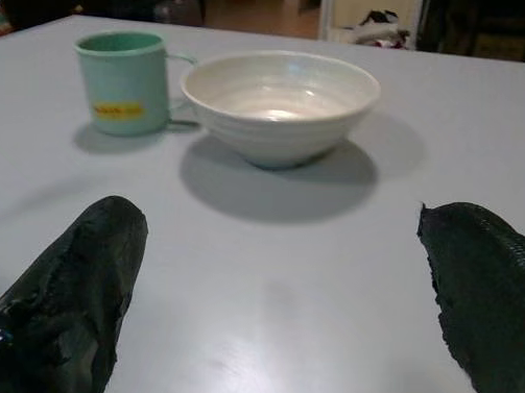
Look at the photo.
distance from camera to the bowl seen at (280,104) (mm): 410
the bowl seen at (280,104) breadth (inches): 5
